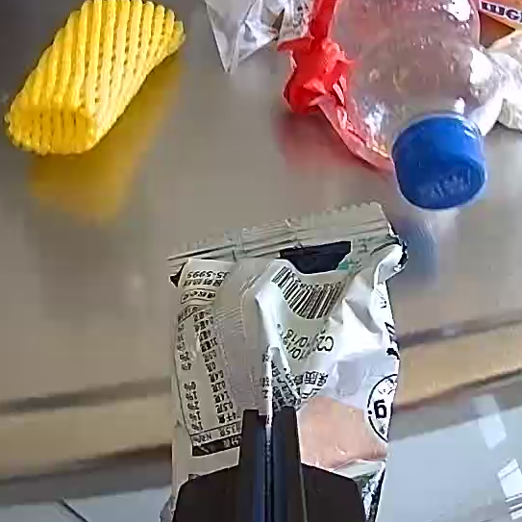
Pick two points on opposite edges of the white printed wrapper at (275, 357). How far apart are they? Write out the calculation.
Physical span ≈ 5.4 cm
Endpoints: (174, 354), (398, 362)
Span in pixels = √((398 − 174)² + (362 − 354)²) = 224 px
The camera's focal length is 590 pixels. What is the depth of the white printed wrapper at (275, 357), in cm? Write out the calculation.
Distance = focal length × physical span / span in pixels = 590 × 5.4 / 224 = 14.2 cm
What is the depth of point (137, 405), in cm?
16.4
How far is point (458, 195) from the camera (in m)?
0.185
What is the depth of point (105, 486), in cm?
16.6
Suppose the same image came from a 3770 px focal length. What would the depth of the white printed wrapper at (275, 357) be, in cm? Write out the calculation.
Distance = focal length × physical span / span in pixels = 3770 × 5.4 / 224 = 90.9 cm
